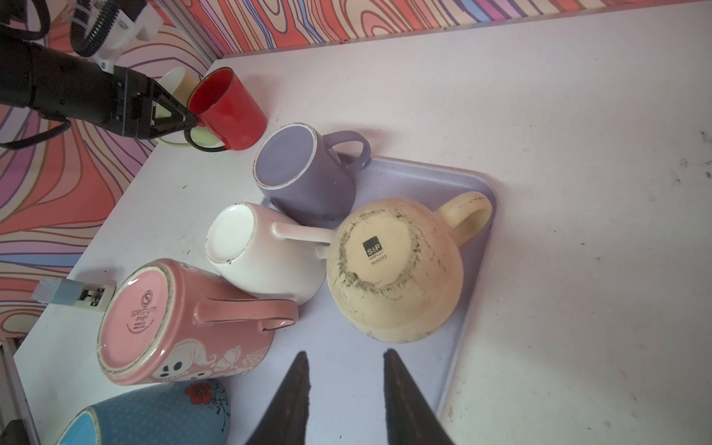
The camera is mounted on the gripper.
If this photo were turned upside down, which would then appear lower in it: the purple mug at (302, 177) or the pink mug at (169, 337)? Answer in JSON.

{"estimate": "the purple mug"}

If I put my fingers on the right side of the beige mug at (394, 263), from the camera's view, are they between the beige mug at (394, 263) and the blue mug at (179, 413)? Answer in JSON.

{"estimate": "no"}

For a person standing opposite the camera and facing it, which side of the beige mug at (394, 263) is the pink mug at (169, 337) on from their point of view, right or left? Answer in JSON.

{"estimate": "right"}

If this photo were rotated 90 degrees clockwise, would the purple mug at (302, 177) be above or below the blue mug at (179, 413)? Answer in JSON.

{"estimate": "below"}

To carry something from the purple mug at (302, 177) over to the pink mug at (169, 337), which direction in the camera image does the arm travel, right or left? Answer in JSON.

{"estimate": "left"}

